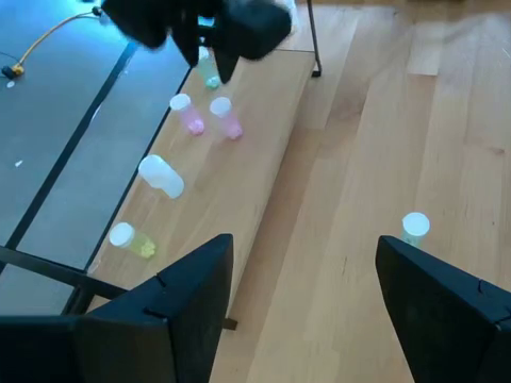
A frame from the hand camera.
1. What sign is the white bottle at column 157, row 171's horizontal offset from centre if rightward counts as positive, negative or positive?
Negative.
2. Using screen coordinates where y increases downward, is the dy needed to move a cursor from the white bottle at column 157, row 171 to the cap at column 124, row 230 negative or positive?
Positive.
